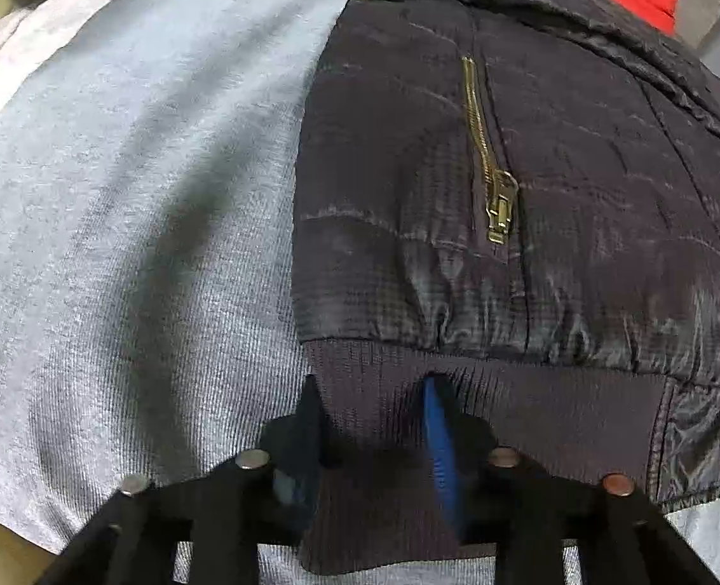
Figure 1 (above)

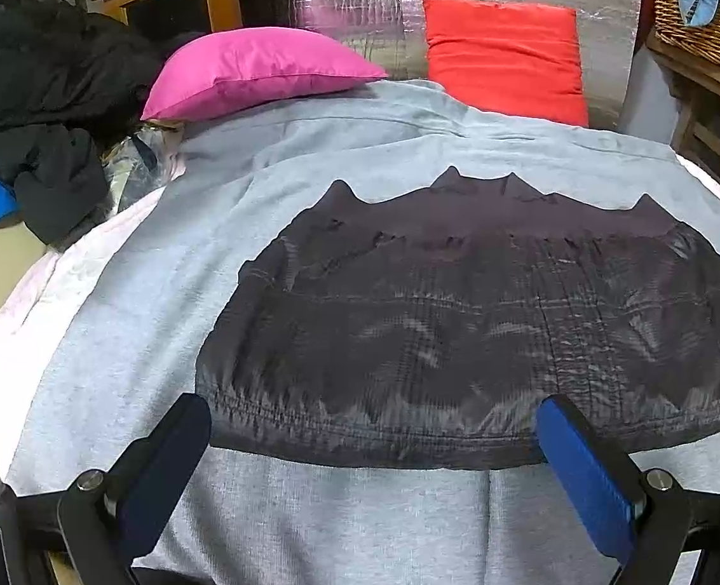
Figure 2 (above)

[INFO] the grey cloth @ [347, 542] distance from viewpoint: 8.8 inches
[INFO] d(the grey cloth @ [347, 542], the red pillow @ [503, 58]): 37.6 inches
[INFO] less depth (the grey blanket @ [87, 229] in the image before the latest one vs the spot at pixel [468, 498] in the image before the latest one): The spot at pixel [468, 498] in the image before the latest one
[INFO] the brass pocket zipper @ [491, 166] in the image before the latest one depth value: 6.1 inches
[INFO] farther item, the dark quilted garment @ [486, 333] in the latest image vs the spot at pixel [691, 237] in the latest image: The spot at pixel [691, 237] in the latest image
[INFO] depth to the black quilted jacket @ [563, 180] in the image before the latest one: 6.2 inches
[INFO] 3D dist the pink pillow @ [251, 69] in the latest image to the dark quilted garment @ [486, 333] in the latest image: 20.4 inches
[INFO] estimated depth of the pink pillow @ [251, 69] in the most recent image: 20.4 inches
